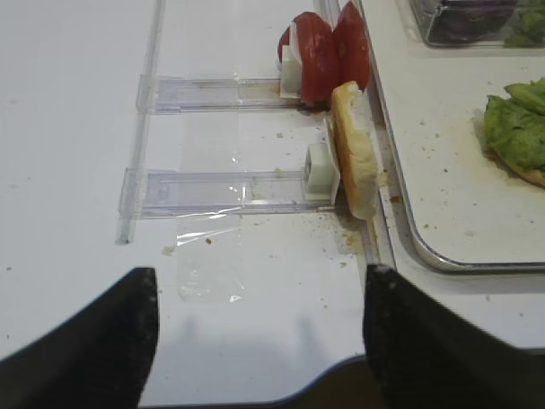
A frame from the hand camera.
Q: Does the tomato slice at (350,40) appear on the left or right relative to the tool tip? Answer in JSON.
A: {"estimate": "right"}
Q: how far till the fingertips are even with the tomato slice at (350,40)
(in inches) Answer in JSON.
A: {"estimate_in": 10}
